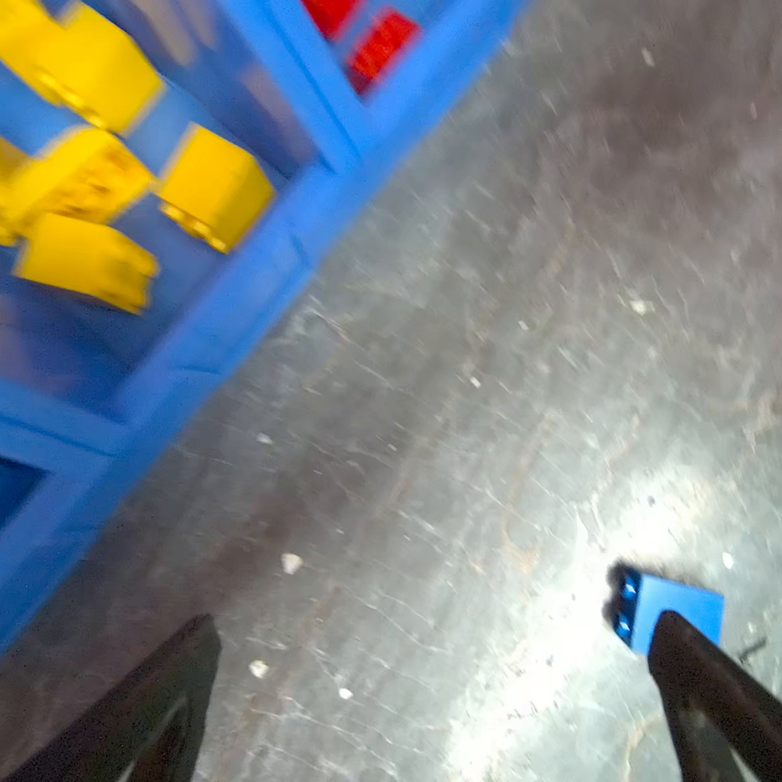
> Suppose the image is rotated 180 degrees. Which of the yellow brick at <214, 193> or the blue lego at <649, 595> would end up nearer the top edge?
The blue lego
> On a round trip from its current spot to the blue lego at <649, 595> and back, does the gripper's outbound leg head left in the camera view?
No
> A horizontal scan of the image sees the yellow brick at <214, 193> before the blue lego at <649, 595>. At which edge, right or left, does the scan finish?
Right
